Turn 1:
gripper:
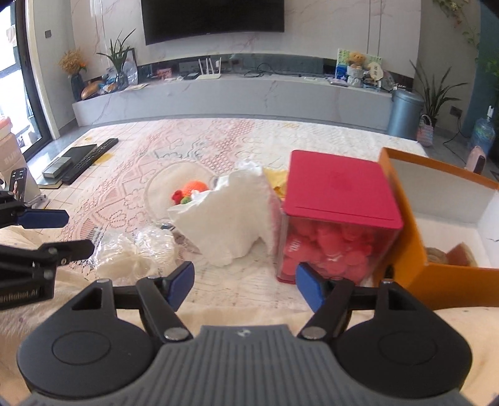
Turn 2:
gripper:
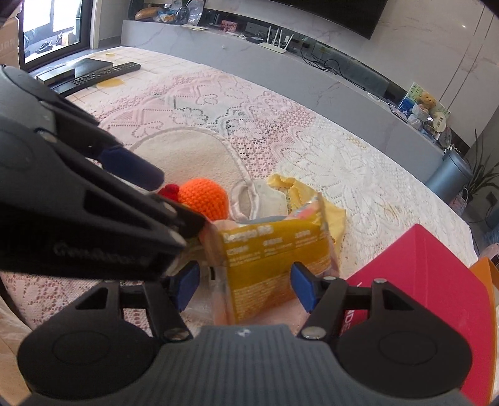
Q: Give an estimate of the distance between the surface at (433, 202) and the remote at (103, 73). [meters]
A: Just about 0.77 meters.
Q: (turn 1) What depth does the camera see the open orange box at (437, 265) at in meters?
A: Around 0.15 meters.
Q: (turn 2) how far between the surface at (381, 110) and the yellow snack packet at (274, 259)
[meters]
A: About 1.59 meters.
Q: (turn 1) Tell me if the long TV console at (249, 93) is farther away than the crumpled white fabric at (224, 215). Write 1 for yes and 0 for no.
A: 1
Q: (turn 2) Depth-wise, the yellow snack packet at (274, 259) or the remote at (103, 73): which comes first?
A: Pretty sure it's the yellow snack packet.
